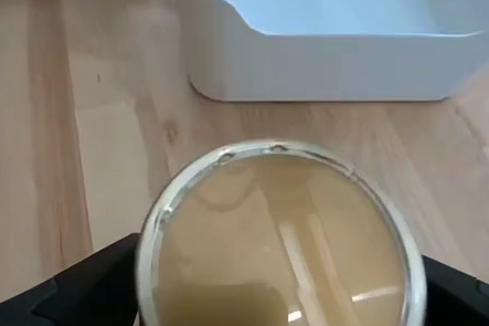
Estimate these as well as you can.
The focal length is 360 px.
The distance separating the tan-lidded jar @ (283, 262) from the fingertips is 3 cm.
